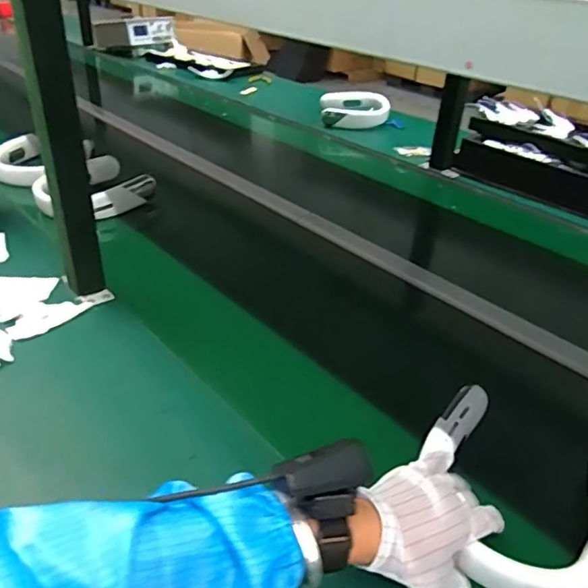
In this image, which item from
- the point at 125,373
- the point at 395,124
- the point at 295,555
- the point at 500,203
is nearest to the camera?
the point at 295,555

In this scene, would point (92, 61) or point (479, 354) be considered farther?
point (92, 61)

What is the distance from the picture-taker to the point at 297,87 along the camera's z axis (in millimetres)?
2019

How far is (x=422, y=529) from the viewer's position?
413 millimetres

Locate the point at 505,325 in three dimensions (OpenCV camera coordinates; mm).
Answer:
(315, 47, 803)

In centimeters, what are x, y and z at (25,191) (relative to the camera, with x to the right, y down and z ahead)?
(-56.2, -21.6, 113.3)

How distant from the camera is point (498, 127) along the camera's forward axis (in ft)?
4.228

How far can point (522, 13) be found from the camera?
1656 millimetres

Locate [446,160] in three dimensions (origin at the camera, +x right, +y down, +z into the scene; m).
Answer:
(0.375, -0.328, 1.325)

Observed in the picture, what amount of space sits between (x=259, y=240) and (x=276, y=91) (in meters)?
0.563

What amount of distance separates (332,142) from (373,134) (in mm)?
131

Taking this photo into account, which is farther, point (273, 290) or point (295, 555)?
point (273, 290)

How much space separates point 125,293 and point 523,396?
1.346 meters

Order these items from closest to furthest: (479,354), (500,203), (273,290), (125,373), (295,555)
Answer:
(295,555) → (125,373) → (500,203) → (479,354) → (273,290)

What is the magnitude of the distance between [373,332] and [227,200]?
0.763 m

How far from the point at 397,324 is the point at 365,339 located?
0.475ft

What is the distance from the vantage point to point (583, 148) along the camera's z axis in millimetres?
1175

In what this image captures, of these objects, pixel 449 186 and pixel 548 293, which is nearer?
pixel 449 186

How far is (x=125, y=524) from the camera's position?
0.318 metres

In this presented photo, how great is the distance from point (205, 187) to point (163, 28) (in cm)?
99.0

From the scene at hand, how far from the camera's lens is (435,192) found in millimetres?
1320

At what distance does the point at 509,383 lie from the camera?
1.737 m

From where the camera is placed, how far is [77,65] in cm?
234.4
